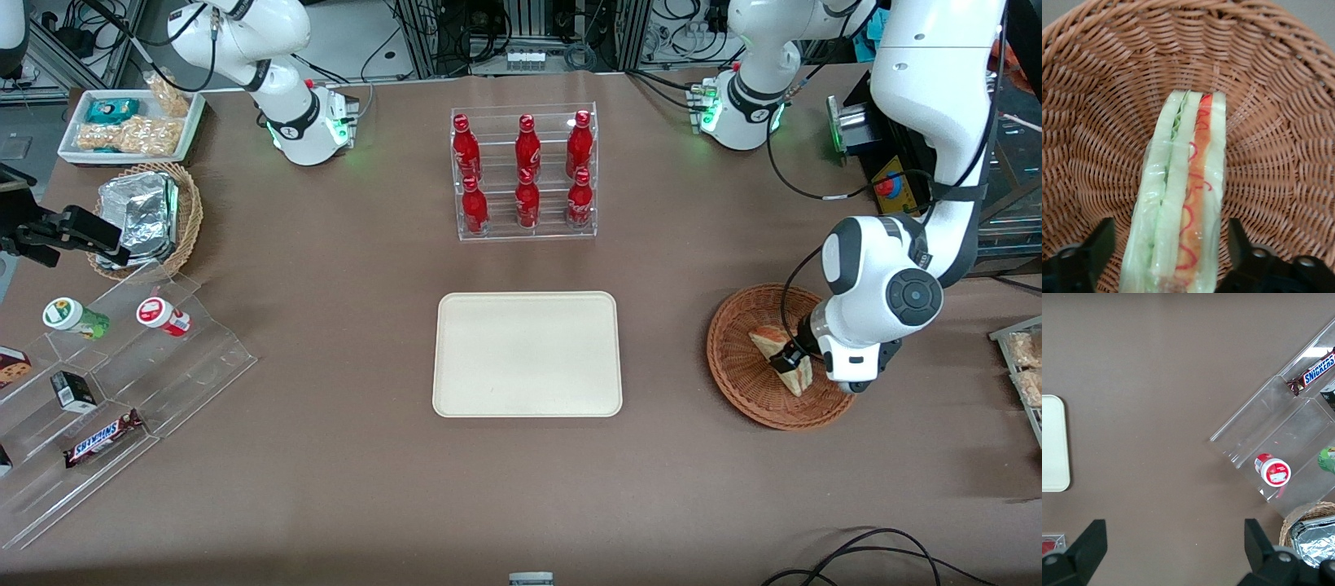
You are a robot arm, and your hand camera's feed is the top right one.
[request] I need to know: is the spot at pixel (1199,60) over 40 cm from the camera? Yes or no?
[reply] no
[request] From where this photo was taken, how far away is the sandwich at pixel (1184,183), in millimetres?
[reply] 139 mm from the camera.
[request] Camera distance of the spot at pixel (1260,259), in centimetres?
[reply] I'd estimate 10.3 cm.
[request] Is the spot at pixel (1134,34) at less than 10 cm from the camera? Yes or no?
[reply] no
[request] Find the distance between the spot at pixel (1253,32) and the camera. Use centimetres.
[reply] 16.5 cm.
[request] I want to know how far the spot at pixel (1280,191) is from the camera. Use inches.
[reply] Its depth is about 8.6 in.
